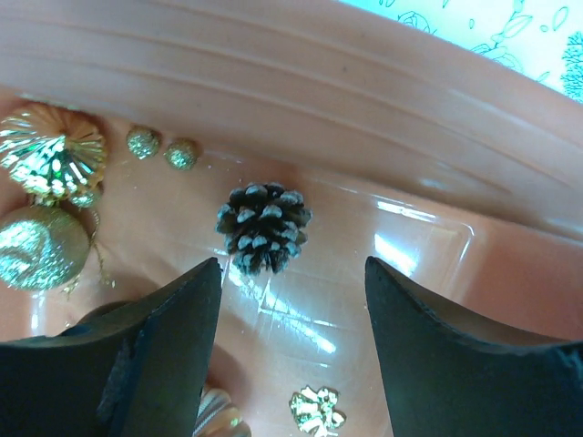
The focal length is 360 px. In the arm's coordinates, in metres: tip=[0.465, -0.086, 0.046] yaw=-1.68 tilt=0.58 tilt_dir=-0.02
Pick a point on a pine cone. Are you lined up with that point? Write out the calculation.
Pine cone: at (261, 218)
Where the gripper would land: (290, 268)
Error right in the picture ≈ -0.011 m
Error up in the picture ≈ 0.024 m
Picture right, in the arm's axes = (cos(yaw), sin(yaw)) = (cos(-1.68), sin(-1.68)) = (-0.109, -0.994)
Picture up, in the arm's axes = (-sin(yaw), cos(yaw)) = (0.994, -0.109)
Move = error right * picture right + error up * picture up = -0.011 * (-0.109, -0.994) + 0.024 * (0.994, -0.109) = (0.025, 0.008) m
New position = tip + move = (0.465, -0.086) + (0.025, 0.008) = (0.490, -0.078) m
Length of the move = sqrt(0.025^2 + 0.008^2) = 0.026 m
Lined up (within 0.02 m)? 0.026 >= 0.02, so no
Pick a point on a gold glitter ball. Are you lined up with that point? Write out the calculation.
Gold glitter ball: at (142, 140)
Where the gripper would land: (290, 268)
Error right in the picture ≈ -0.064 m
Error up in the picture ≈ 0.052 m
Picture right, in the arm's axes = (cos(yaw), sin(yaw)) = (cos(-1.68), sin(-1.68)) = (-0.109, -0.994)
Picture up, in the arm's axes = (-sin(yaw), cos(yaw)) = (0.994, -0.109)
Move = error right * picture right + error up * picture up = -0.064 * (-0.109, -0.994) + 0.052 * (0.994, -0.109) = (0.059, 0.058) m
New position = tip + move = (0.465, -0.086) + (0.059, 0.058) = (0.524, -0.028) m
Length of the move = sqrt(0.059^2 + 0.058^2) = 0.083 m
Lined up (within 0.02 m)? 0.083 >= 0.02, so no
